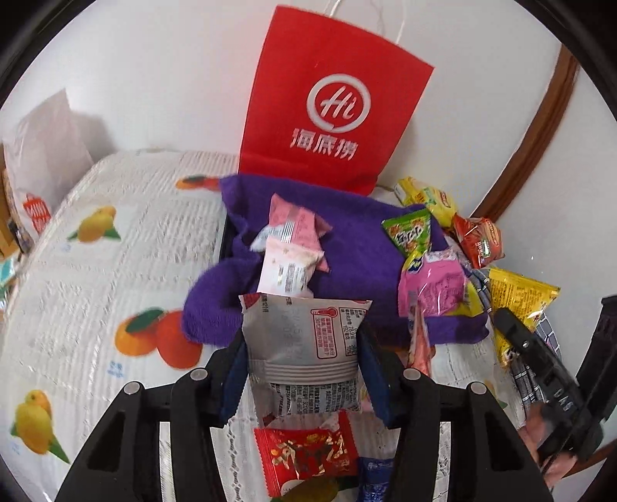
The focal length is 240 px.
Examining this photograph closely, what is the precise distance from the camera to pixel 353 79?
224mm

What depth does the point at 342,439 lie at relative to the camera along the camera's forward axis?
134mm

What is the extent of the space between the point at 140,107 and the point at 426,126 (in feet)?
1.860

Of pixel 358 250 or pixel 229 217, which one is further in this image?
pixel 358 250

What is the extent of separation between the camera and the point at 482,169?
47.5 cm

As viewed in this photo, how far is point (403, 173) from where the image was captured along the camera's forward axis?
48.0 centimetres

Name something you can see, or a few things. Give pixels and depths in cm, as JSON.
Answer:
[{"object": "grey-white snack packet", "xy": [304, 339], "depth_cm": 10.0}, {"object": "pink bag", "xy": [434, 285], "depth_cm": 24.4}, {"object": "green packet", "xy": [410, 232], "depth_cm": 30.5}, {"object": "purple towel-lined tray", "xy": [354, 262], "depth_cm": 28.3}, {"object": "red paper bag", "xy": [332, 116], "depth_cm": 26.6}, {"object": "red packet", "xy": [309, 451], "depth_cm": 12.3}]

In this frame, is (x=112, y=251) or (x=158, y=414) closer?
(x=158, y=414)

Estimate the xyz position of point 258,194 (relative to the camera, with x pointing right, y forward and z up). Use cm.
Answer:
(-6.0, 29.0, 9.5)

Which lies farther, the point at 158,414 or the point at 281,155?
the point at 281,155

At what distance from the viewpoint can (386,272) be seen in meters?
0.288

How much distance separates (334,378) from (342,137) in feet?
1.000

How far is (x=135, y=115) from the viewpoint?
0.284 m

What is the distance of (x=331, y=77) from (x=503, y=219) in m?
0.662

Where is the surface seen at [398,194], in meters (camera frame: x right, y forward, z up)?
(0.202, 0.464, 0.157)

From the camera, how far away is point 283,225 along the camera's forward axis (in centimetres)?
22.5

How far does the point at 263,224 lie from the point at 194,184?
135 millimetres

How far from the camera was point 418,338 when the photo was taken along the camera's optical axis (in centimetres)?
18.5
